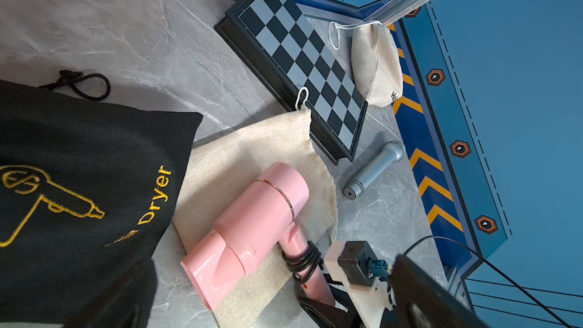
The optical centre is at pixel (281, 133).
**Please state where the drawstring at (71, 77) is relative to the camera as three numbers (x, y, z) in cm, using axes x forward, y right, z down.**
(23.6, -20.0, -5.1)

